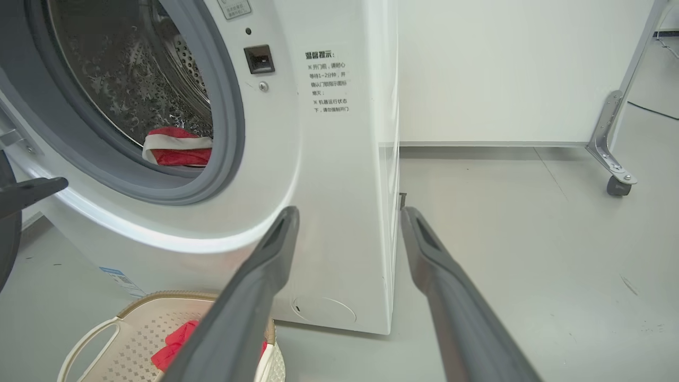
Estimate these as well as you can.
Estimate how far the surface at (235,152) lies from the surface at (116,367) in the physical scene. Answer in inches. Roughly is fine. I get 16 inches.
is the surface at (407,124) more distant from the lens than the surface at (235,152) Yes
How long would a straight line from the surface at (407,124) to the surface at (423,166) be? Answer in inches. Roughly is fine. Best guess: 6 inches.
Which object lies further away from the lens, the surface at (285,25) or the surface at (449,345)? The surface at (285,25), by depth.
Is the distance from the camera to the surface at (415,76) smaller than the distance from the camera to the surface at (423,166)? Yes
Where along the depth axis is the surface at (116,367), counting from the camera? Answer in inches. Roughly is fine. Roughly 15 inches.
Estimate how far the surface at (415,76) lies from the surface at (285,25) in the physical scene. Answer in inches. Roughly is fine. I get 26 inches.
